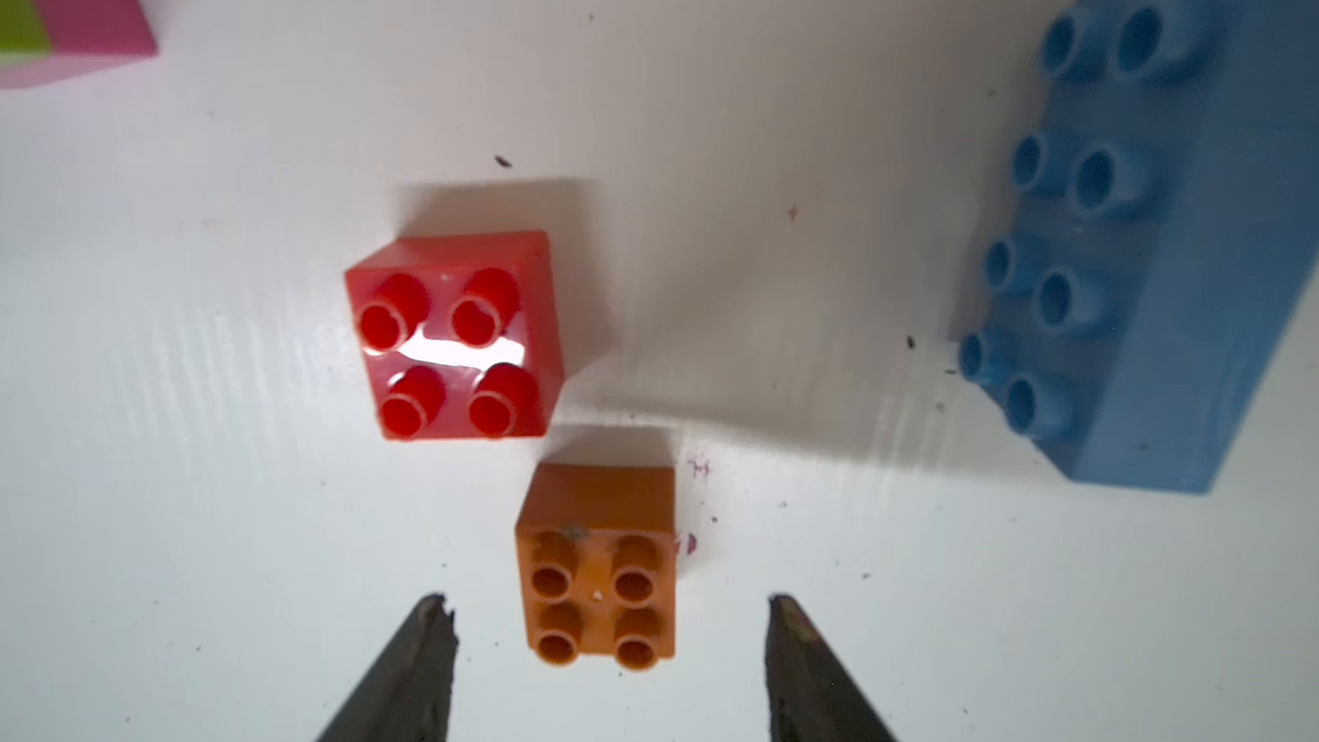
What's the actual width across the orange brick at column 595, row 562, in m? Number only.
0.030
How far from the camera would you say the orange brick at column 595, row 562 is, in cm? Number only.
11.0
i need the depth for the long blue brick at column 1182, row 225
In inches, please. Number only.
2.9
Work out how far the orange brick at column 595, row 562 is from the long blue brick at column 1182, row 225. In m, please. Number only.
0.100
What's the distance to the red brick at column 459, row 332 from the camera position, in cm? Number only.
9.4
